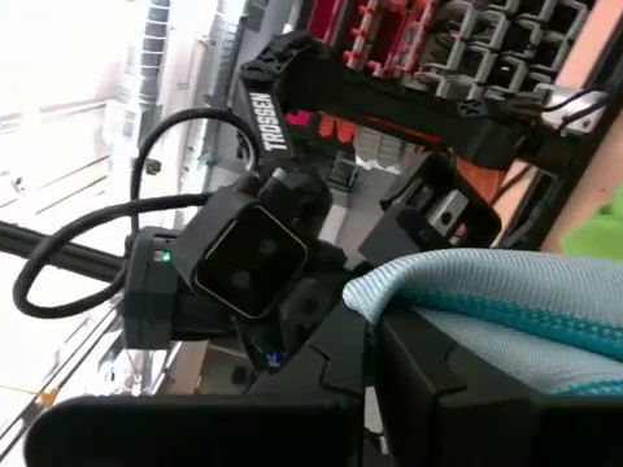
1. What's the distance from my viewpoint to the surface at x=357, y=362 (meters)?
0.067m
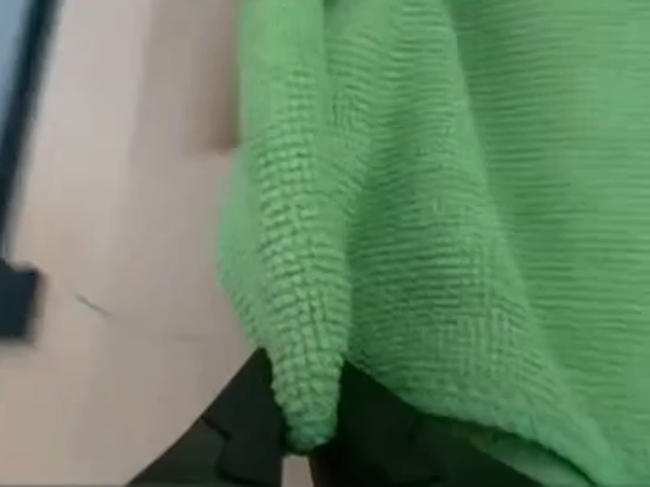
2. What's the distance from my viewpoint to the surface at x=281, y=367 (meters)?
0.087m
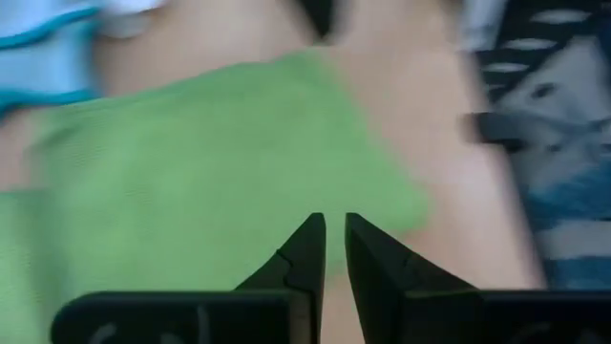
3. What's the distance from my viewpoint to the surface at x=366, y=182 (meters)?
0.216m
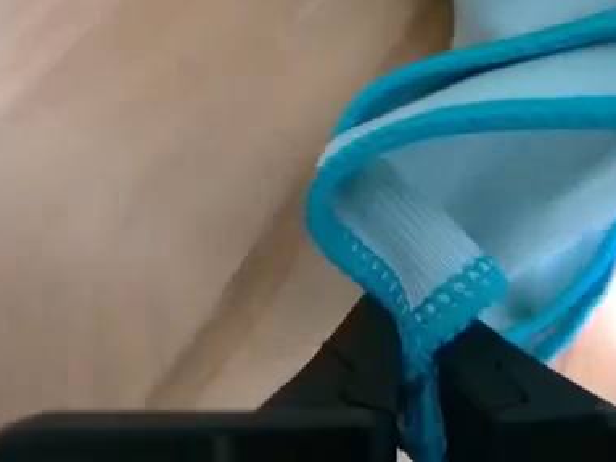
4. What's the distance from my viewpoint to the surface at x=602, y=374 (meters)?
0.203m
